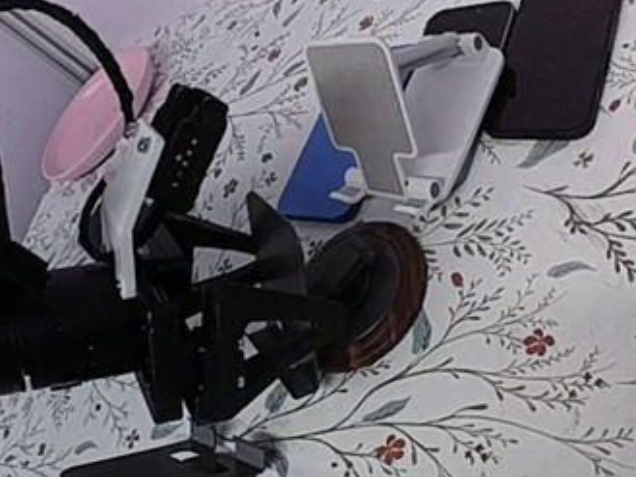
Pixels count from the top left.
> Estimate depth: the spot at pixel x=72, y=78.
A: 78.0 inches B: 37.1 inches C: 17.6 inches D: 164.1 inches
B
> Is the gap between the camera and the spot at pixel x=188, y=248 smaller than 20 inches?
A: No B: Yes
B
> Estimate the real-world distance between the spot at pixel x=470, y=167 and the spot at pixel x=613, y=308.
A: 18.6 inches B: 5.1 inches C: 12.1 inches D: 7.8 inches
B
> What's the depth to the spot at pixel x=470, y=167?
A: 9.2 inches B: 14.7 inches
B
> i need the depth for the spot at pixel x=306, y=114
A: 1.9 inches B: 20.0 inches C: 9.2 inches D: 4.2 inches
B
